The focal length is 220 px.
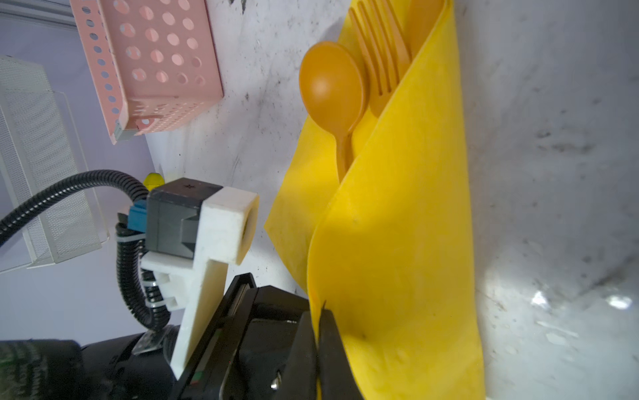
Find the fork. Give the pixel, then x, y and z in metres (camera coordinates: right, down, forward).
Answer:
(380, 58), at (0.030, -0.058, 0.103)

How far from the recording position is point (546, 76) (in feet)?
0.246

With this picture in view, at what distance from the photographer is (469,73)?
89mm

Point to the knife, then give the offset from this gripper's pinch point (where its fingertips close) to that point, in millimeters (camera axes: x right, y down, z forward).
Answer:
(423, 21), offset (45, -115, -4)

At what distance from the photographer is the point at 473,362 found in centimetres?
10.5

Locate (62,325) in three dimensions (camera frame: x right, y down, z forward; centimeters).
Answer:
(-54.3, 26.4, 47.9)

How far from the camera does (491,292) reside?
0.330ft

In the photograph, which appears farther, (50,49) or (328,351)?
(50,49)

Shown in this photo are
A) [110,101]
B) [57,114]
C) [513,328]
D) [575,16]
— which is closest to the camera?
[575,16]

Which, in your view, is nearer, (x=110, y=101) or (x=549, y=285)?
(x=549, y=285)

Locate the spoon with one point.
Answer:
[330,82]

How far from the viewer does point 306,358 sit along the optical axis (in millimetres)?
67

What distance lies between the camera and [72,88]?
1.599 ft

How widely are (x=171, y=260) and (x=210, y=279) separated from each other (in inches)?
0.81

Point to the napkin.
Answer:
(398,242)

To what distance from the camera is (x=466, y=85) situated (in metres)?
0.090

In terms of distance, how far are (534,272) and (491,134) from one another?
0.054 m

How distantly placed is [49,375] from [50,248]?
45.7 centimetres

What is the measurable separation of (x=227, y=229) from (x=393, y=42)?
10.9cm

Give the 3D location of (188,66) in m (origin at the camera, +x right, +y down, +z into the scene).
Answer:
(-0.113, -0.106, 0.201)

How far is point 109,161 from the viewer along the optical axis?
1.722 ft
